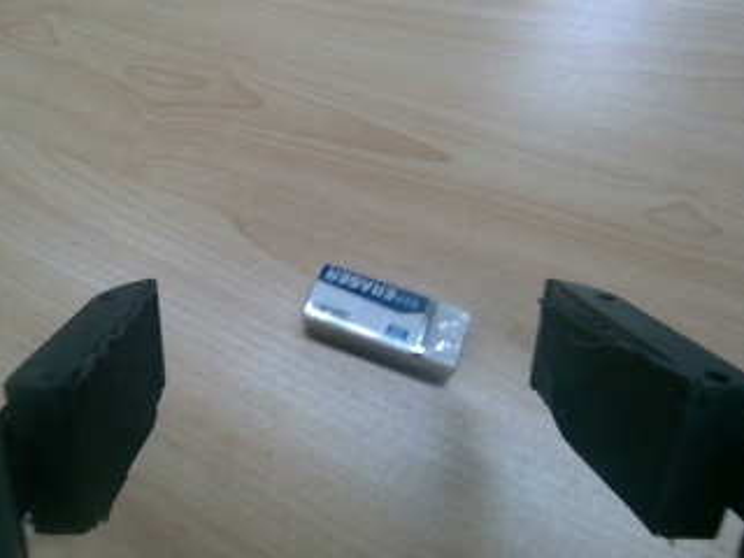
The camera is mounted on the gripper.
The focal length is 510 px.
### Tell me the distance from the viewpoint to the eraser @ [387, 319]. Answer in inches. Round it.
5 inches

